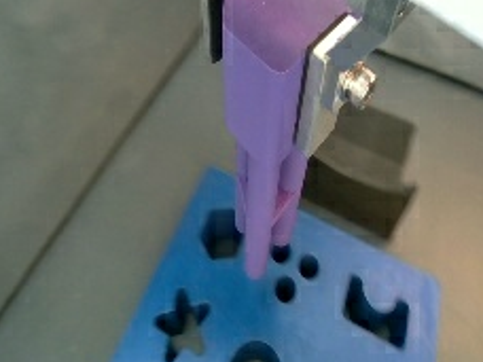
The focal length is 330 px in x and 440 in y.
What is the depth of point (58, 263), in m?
0.345
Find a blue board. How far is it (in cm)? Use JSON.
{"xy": [346, 329], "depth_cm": 26.4}
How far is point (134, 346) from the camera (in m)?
0.260
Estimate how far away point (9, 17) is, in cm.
34.7
